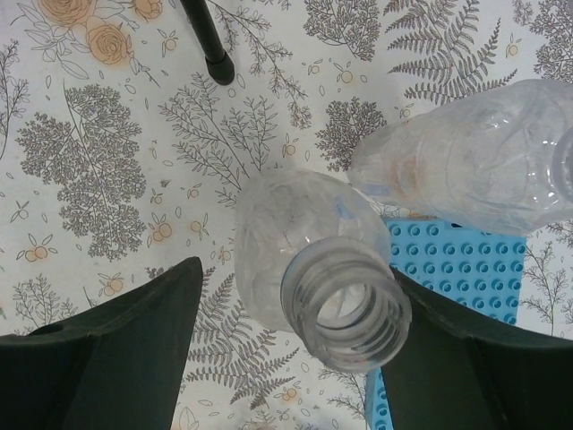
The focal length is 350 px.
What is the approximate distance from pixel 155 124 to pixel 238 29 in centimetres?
9.5

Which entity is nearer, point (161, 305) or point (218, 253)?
point (161, 305)

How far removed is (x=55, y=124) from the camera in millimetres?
257

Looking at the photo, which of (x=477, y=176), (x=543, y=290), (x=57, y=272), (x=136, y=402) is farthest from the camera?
(x=543, y=290)

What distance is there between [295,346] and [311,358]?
19mm

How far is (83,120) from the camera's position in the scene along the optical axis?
25.8cm

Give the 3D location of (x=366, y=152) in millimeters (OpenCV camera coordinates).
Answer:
(57, -47, 252)

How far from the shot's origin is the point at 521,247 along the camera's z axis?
0.296 metres

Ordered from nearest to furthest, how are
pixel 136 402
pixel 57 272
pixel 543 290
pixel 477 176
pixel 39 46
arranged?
pixel 136 402 < pixel 477 176 < pixel 39 46 < pixel 57 272 < pixel 543 290

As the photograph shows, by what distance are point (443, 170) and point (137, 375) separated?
0.130 meters

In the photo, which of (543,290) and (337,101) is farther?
(543,290)

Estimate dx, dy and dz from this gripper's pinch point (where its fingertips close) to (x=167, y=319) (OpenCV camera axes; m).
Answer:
(-0.035, 0.012, -0.042)

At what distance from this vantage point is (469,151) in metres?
0.132

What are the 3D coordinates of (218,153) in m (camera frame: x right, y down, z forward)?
(-0.053, -0.051, 0.274)

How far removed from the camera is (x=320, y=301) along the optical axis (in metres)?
0.083

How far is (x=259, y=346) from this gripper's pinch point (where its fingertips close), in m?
0.181

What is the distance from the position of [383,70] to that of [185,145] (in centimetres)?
16.7

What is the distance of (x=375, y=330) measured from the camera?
8.5cm

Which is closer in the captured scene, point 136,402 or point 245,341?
point 136,402

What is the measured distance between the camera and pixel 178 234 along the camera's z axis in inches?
11.03

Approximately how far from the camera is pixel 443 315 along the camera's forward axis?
8.5 cm

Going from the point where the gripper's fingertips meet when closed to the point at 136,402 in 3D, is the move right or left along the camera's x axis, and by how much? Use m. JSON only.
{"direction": "left", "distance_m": 0.036}

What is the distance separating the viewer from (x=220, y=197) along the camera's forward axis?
280 mm

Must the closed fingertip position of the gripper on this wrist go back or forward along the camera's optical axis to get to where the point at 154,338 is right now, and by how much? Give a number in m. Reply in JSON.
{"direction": "back", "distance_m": 0.052}

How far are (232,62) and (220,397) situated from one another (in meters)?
0.275

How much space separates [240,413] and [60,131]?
27.5 centimetres

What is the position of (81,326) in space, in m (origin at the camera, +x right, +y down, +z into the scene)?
(-0.045, 0.024, 0.077)
